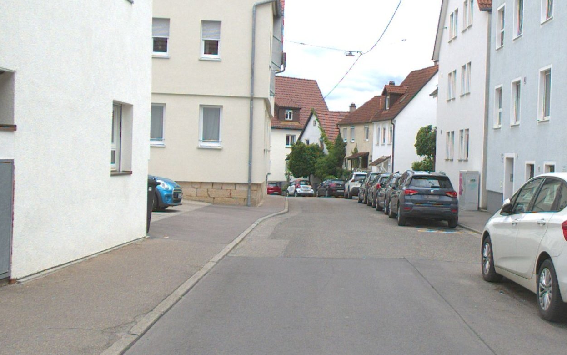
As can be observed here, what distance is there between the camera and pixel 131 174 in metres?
13.0

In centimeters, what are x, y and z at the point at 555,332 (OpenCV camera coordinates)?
(273, 148, 721)

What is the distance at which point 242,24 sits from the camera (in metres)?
26.7

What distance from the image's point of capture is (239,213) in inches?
910

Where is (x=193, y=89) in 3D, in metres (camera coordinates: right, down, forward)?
(-3.21, -3.01, 26.77)

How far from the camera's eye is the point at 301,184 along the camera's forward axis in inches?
2590

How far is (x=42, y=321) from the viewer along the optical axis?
6998 millimetres

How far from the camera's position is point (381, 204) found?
28213 millimetres

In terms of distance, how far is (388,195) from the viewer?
2604 cm

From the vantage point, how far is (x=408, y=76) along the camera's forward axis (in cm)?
6291

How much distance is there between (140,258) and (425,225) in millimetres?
11392

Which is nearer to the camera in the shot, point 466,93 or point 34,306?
point 34,306

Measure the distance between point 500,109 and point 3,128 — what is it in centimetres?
2113

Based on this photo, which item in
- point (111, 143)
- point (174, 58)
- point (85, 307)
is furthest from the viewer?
point (174, 58)

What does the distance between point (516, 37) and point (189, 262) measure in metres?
16.7

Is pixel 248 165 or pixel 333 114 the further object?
pixel 333 114

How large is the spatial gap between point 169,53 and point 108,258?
1662 cm

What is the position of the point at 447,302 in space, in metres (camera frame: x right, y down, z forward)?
(1.91, 1.39, 8.46)

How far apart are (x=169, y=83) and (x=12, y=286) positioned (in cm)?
1878

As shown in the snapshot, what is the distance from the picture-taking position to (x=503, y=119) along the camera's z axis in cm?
2528

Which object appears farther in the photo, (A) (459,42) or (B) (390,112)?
(B) (390,112)

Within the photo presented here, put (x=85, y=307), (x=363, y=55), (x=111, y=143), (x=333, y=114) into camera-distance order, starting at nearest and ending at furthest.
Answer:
(x=85, y=307) < (x=111, y=143) < (x=363, y=55) < (x=333, y=114)

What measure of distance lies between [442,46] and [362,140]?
2642cm
